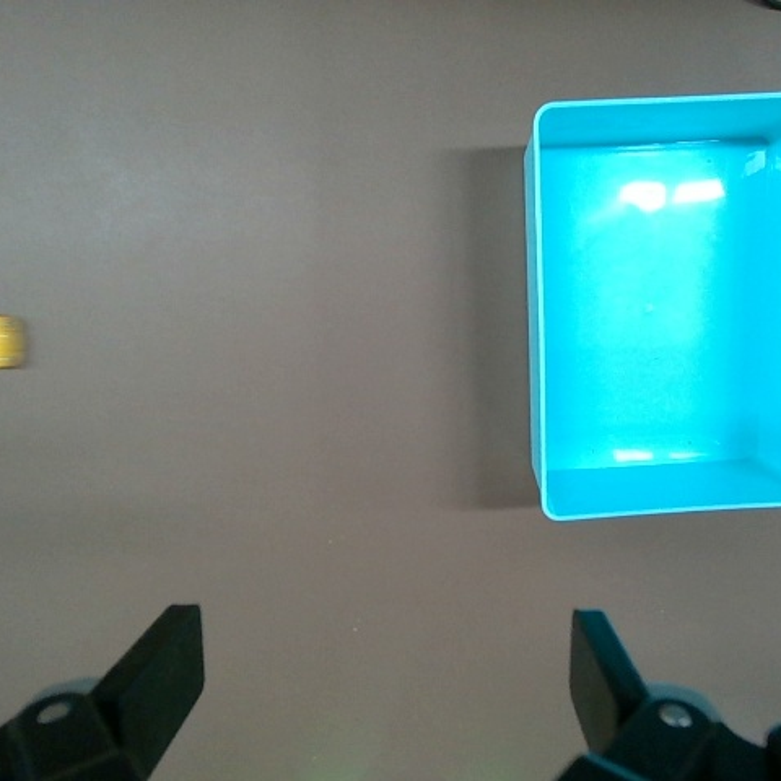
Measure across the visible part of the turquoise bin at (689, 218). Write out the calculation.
True size ≈ 32.7 cm
Edge pixels: (690, 97), (699, 509)
Apparent size = sqrt((699 - 690)^2 + (509 - 97)^2) = 412 px
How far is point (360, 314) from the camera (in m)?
0.58
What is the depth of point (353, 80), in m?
0.55
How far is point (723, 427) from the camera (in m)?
0.61
